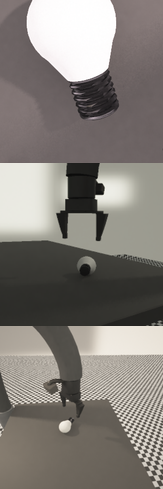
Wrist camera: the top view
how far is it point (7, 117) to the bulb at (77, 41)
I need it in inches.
Around 3.8 in.
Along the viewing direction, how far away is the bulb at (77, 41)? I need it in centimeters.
Around 17.1 cm.
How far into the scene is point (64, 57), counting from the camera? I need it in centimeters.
Around 17.7 cm.
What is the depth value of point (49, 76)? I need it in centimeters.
Around 22.9 cm.
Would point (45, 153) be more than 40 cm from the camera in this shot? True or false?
False.
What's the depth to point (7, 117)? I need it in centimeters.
Around 24.0 cm.
